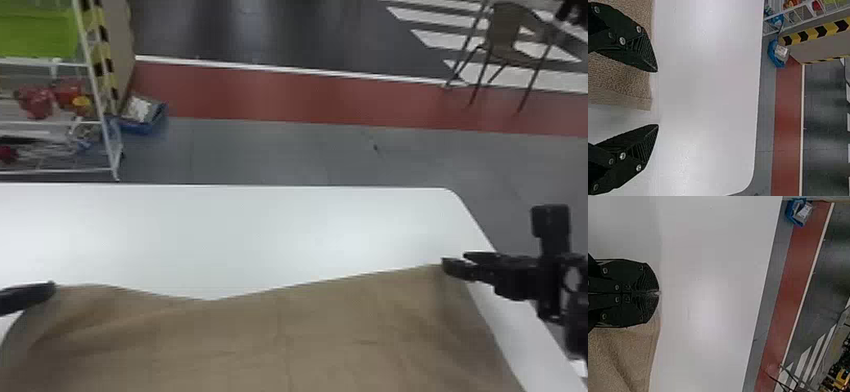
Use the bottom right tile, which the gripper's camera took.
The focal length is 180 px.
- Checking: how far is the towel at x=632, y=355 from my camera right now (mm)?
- It's about 270 mm away.
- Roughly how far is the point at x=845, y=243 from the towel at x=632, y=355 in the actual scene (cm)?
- The distance is about 418.3 cm.
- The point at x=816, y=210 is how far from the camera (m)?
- The camera is 2.182 m from the point at x=816, y=210.
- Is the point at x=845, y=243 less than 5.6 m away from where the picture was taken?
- Yes.
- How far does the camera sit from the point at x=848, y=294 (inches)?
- Close to 209.1 in.
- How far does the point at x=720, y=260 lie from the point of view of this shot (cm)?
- Estimated at 32.4 cm.
